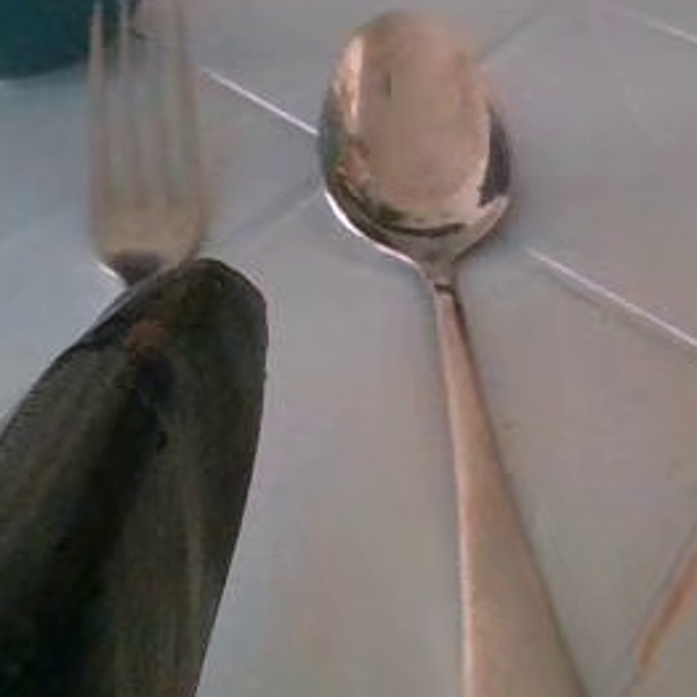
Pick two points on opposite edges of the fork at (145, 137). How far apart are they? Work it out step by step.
Physical size ~ 2.5 cm
Edges: (89, 137), (200, 137)
Apparent size = 200 - 89 = 111 px
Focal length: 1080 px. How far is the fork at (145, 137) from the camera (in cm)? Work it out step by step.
Depth = focal length * physical size / apparent size = 1080 * 2.5 / 111 = 24.3 cm
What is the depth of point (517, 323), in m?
0.19
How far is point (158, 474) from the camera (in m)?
0.07
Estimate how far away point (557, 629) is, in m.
0.14
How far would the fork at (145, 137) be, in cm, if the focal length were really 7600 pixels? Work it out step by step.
Depth = focal length * physical size / apparent size = 7600 * 2.5 / 111 = 171.2 cm
